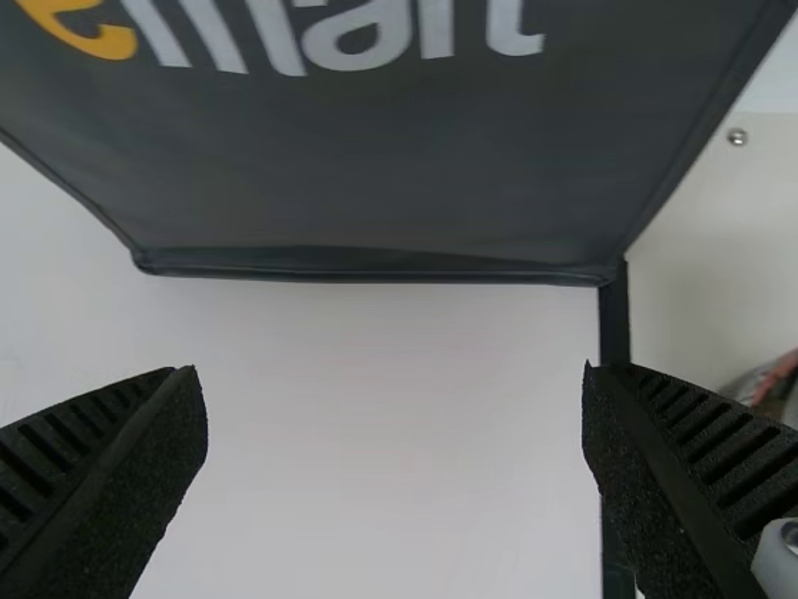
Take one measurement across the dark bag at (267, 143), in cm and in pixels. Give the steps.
Physical size ≈ 28.8 cm
Edge pixels: (3, 143), (705, 143)
Size in the image = 705 - 3 = 702 px
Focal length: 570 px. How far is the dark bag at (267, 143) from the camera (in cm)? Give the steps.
Depth = focal length × physical size / size in the image = 570 × 28.8 / 702 = 23.4 cm
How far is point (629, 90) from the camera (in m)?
0.184
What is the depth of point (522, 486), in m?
0.309
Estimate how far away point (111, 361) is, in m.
0.334
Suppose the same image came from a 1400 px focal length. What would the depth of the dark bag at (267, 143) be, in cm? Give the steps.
Depth = focal length × physical size / size in the image = 1400 × 28.8 / 702 = 57.4 cm
